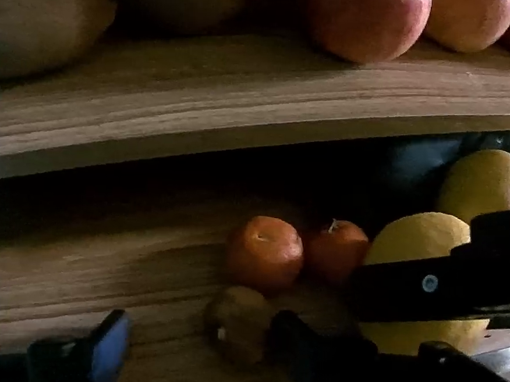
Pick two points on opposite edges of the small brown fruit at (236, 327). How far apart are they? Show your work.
Physical span: about 2.8 cm
Edge pixels: (228, 359), (248, 288)
Span in the image = sqrt((248 - 228)^2 + (359 - 288)^2) = 74 px
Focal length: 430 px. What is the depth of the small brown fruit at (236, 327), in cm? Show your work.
Depth = focal length * physical span / span in the image = 430 * 2.8 / 74 = 16.3 cm
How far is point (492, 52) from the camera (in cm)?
19.6
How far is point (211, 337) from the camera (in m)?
0.161
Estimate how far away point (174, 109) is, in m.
0.146
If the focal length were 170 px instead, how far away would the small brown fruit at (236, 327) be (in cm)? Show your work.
Depth = focal length * physical span / span in the image = 170 * 2.8 / 74 = 6.4 cm
